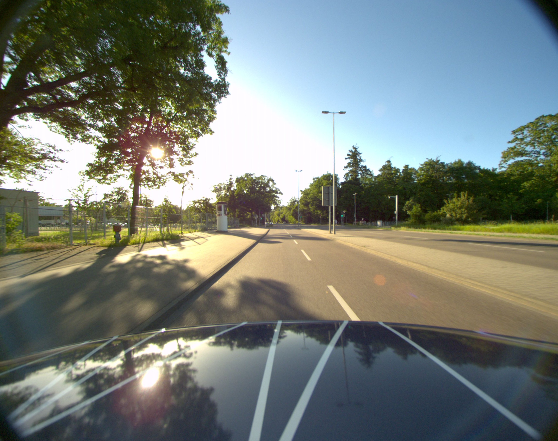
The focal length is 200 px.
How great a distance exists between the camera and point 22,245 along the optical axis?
8.37 meters

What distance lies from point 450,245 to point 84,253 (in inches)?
764

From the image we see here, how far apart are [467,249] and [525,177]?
57626 millimetres

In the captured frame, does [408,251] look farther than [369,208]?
No

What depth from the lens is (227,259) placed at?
8378 millimetres

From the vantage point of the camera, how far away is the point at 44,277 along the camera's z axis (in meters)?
5.43

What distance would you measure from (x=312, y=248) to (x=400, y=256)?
502cm

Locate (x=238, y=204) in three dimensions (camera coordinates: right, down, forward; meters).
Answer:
(-15.71, -6.89, 73.70)

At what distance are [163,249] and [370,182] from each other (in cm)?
6570

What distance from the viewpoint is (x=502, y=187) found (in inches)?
2469

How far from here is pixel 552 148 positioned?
41.5 m

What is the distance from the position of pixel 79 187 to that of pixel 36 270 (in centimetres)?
2095

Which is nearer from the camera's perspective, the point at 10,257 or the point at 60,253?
the point at 10,257

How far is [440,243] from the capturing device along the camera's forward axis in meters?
12.8

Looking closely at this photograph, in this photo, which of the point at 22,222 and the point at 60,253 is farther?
the point at 22,222

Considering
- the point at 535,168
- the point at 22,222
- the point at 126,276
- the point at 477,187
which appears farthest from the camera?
the point at 477,187

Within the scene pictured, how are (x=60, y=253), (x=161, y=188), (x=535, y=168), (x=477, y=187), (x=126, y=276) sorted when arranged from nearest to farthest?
(x=126, y=276) → (x=60, y=253) → (x=161, y=188) → (x=535, y=168) → (x=477, y=187)

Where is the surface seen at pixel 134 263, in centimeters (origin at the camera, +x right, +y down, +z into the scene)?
(-553, 153, 746)

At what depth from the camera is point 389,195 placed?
64782mm

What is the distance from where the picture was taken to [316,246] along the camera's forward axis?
13.5 m

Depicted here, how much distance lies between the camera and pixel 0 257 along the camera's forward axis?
7.66 meters

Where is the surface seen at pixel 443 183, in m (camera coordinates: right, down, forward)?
(54.58, -12.96, 65.31)

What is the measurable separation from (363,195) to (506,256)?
54696 millimetres
